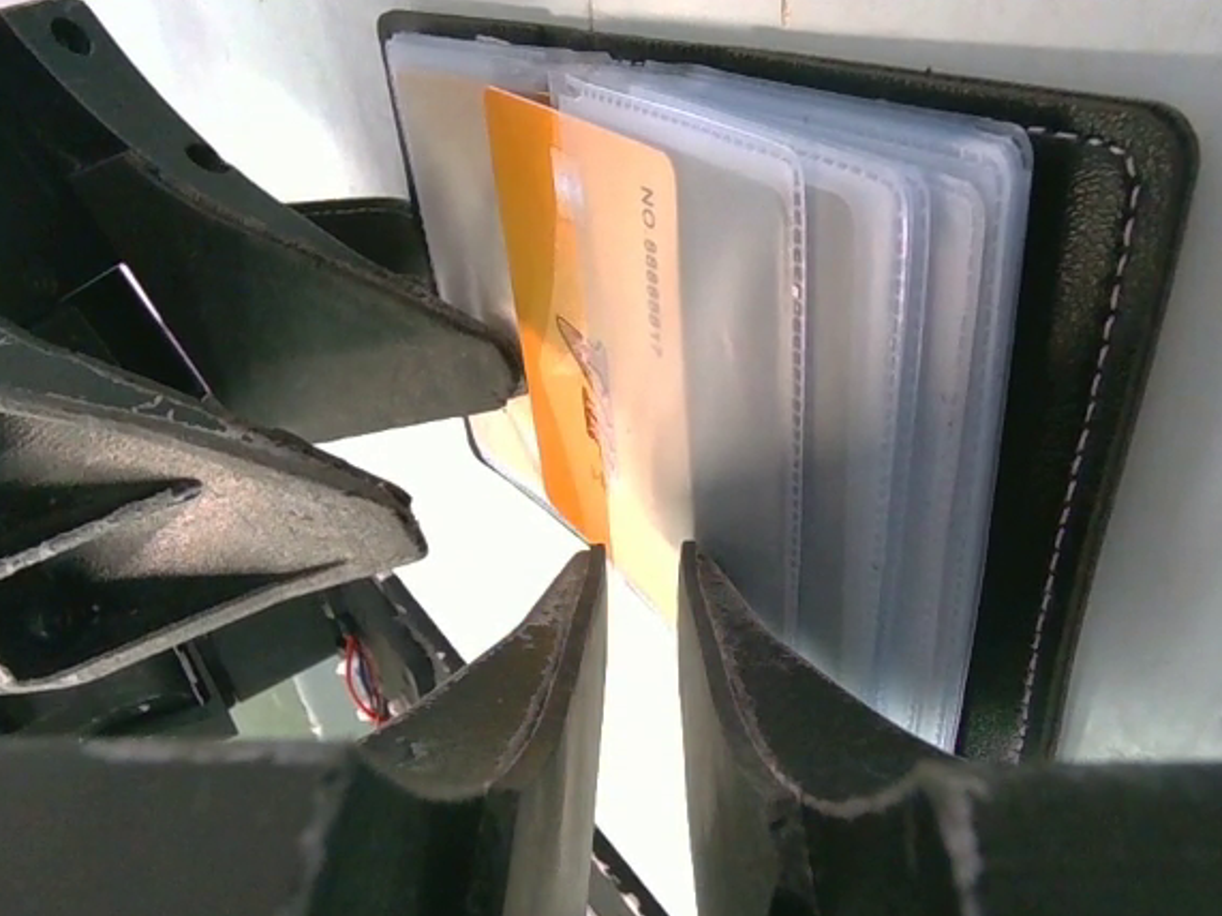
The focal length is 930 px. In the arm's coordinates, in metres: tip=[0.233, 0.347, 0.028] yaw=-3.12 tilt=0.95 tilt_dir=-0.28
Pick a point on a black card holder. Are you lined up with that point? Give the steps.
Black card holder: pixel (1113, 144)
Where the gripper would land if lowered straight down: (730, 523)
Offset right in the picture ≈ 0.050 m
Offset up in the picture ≈ 0.079 m
Picture right, in the arm's axes = (cos(yaw), sin(yaw)) = (cos(-3.12), sin(-3.12)) = (-1.000, -0.022)
Picture up, in the arm's axes = (-sin(yaw), cos(yaw)) = (0.022, -1.000)
Move = offset right * picture right + offset up * picture up = 0.050 * (-1.000, -0.022) + 0.079 * (0.022, -1.000) = (-0.048, -0.080) m
Goal = tip + move = (0.233, 0.347) + (-0.048, -0.080) = (0.185, 0.267) m
Length of the move = sqrt((-0.048)^2 + (-0.080)^2) = 0.093 m
Lined up (within 0.02 m)? 0.093 >= 0.02, so no
